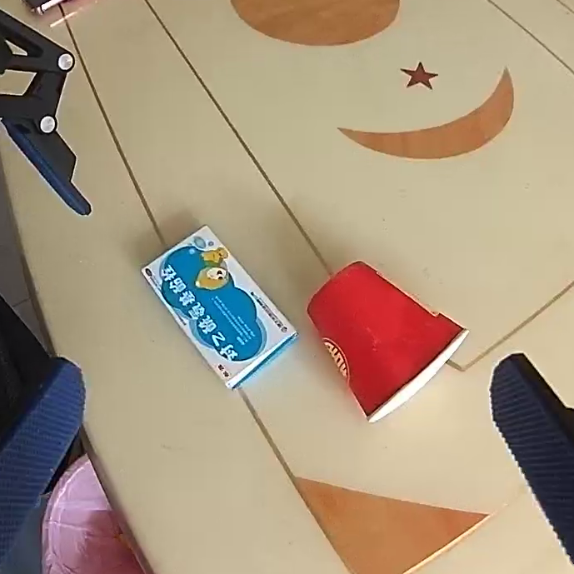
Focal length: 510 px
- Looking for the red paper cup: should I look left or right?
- Right.
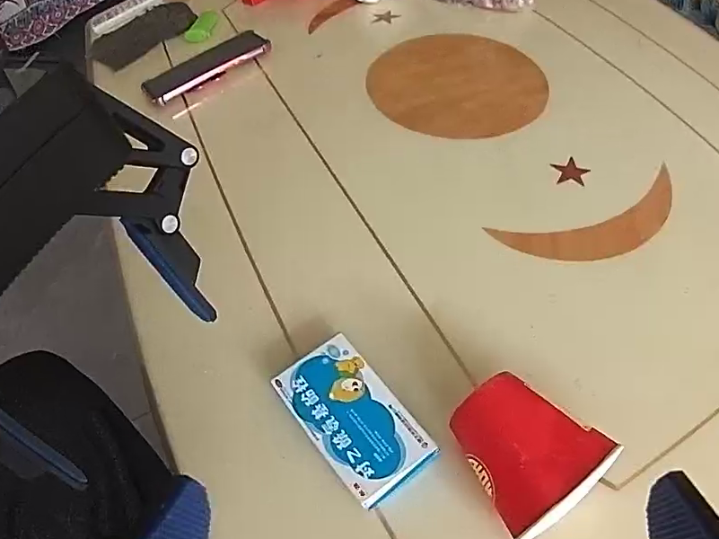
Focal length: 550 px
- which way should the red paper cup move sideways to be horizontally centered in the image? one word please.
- Left.
